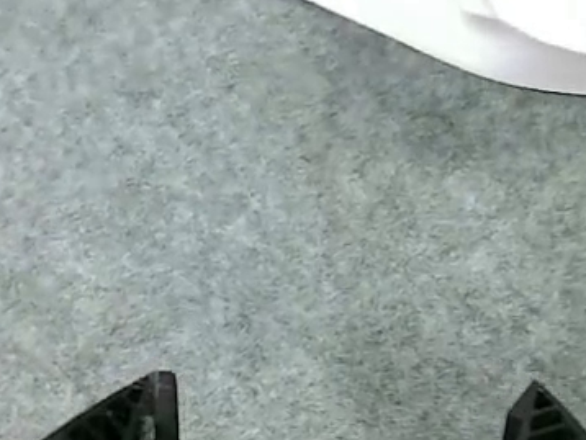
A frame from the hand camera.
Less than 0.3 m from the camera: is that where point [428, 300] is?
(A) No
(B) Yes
B
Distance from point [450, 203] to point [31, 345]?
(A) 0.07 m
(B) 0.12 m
B
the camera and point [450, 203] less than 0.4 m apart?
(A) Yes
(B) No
A
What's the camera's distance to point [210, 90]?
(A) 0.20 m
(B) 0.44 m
A
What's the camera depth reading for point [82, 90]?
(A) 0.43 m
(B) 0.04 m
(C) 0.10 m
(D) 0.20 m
D
